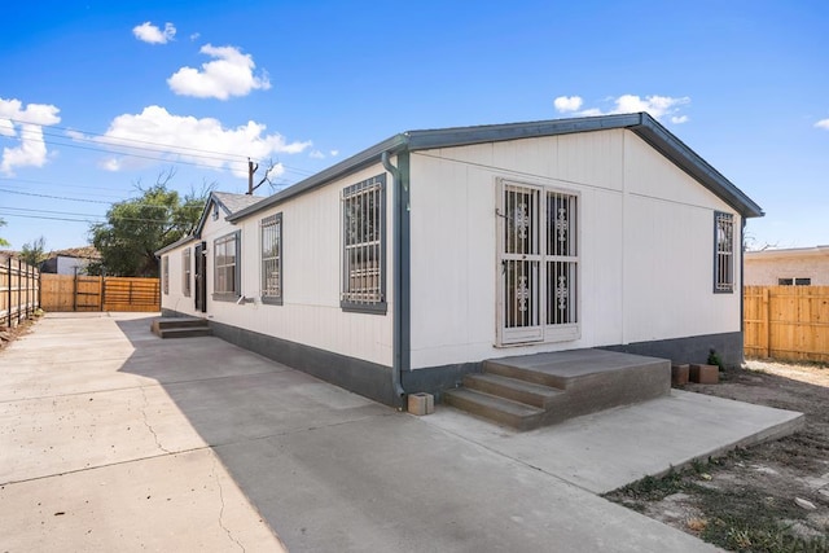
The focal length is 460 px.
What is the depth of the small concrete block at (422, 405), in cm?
471.9
